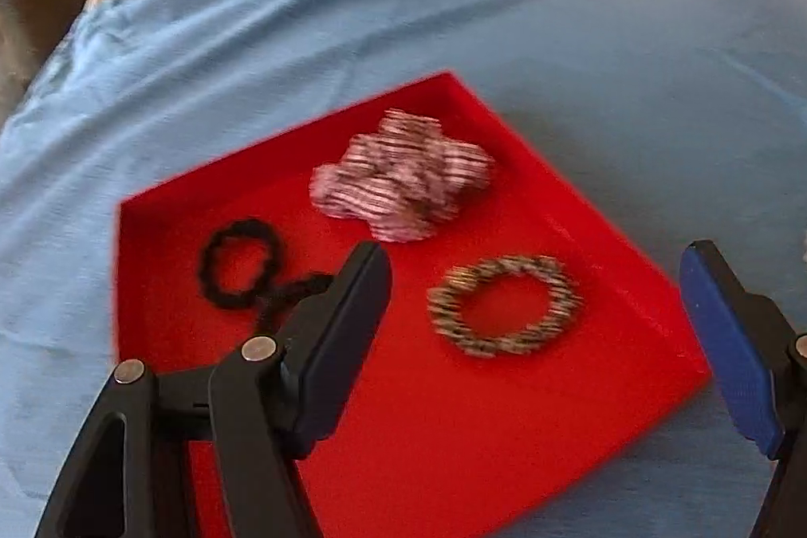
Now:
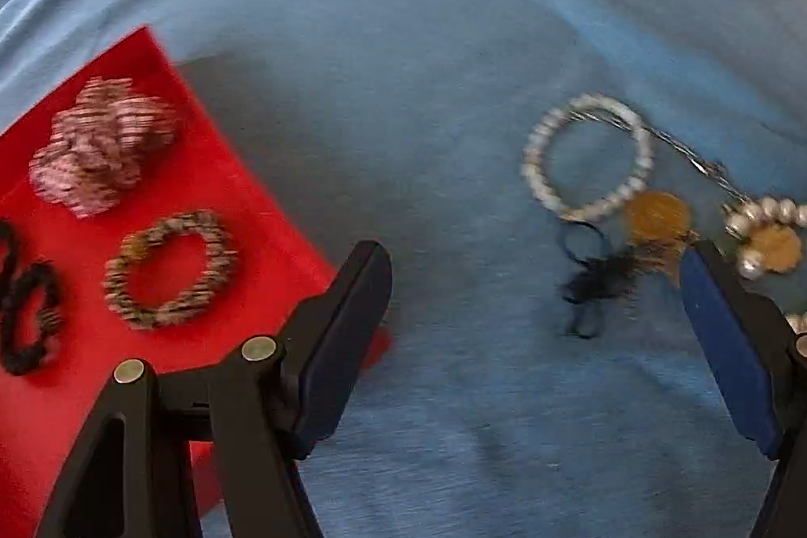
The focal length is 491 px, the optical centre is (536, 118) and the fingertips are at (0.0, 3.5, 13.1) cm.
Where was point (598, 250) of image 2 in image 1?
out of view
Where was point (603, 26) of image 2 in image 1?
out of view
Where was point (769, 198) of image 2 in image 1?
out of view
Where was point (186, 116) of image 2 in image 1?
[502, 167]
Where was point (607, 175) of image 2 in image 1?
out of view
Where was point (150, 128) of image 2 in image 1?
[478, 173]
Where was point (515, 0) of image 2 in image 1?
[780, 114]
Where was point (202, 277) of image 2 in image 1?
[550, 316]
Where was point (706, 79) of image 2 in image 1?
out of view
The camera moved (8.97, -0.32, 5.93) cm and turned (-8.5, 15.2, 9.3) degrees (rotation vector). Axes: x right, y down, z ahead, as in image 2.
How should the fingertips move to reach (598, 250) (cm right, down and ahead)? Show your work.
Same point in image 1: out of view, so can't triangulate
Estimated depth ≈ 17.5 cm
Right of the camera ≈ 2.3 cm
Down from the camera ≈ 4.9 cm
From the fingertips = (right, down, depth) - fingertips = (2.3, 4.9, 17.5) - (0.0, 3.5, 13.1) = (2.3, 1.4, 4.4) cm
If I closed now, would that point be between the fingertips? no
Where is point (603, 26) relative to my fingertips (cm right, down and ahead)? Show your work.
Same point in image 1: out of view, so can't triangulate
Estimated depth ≈ 26.6 cm
Right of the camera = (x - centre x) * depth / focal length = (603 - 536) * 26.6 / 491 = 3.6 cm
Down from the camera = (y - centre y) * depth / focal length = (26 - 118) * 26.6 / 491 = -5.0 cm
From the fingertips = (right, down, depth) - fingertips = (3.6, -5.0, 26.6) - (0.0, 3.5, 13.1) = (3.6, -8.5, 13.5) cm
If I closed now, would that point be between the fingertips? no
